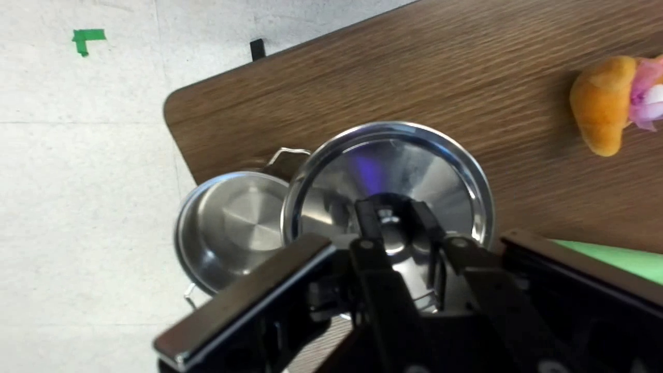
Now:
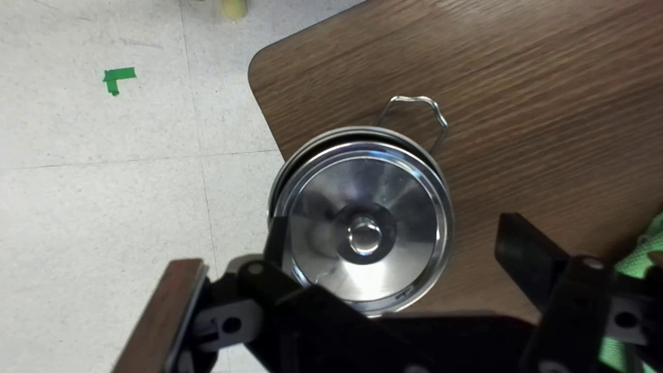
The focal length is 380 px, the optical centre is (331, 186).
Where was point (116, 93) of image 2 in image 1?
[85, 54]
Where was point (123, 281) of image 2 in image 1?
[94, 238]
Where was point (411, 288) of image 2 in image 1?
hidden
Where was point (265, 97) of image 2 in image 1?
[177, 132]
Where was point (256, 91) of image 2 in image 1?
[170, 126]
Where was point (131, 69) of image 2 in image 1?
[101, 31]
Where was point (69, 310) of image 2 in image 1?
[41, 261]
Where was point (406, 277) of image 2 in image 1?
hidden
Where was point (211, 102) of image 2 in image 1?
[181, 70]
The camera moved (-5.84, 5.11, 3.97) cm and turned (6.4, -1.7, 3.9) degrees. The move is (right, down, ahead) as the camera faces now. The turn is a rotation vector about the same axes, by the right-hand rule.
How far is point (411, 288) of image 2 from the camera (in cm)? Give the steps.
Match in image 1: hidden, so can't triangulate
Depth by eye ≈ 18.0 cm
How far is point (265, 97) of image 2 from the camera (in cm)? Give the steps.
Match in image 1: (177, 132)
Lens distortion: small
Corrected for the turn = (177, 132) rotated by (-6.4, 1.7, -3.9) degrees = (189, 185)
Disparity in y = 185 - 97 = 88 px
Pixels from centre = 185 - 186 = -1 px
Depth = (focal length * move down - pixels from centre * move ahead) / disparity = (380 * 5.11 - (-1) * 3.97) / 88 = (1941.8 - (-3.97)) / 88 = 1945.77 / 88 = 22.1 cm
